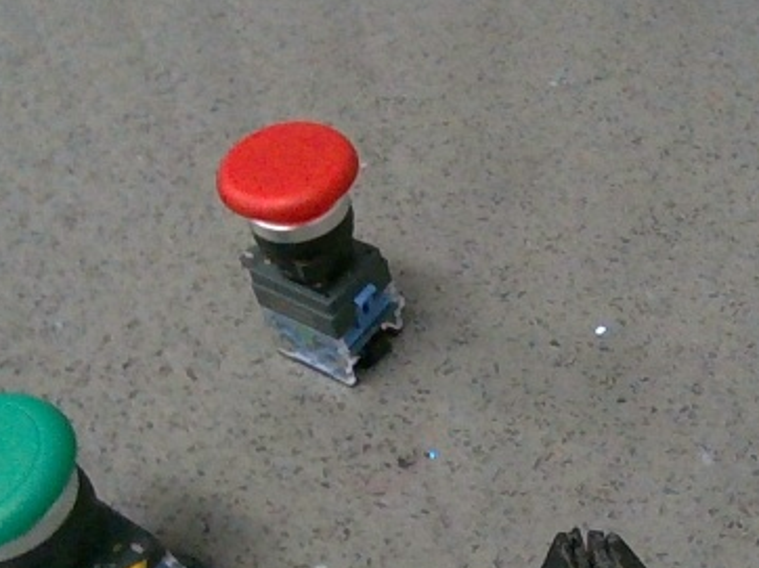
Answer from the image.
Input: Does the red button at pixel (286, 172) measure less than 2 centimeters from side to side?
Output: no
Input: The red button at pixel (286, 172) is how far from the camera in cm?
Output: 22.0
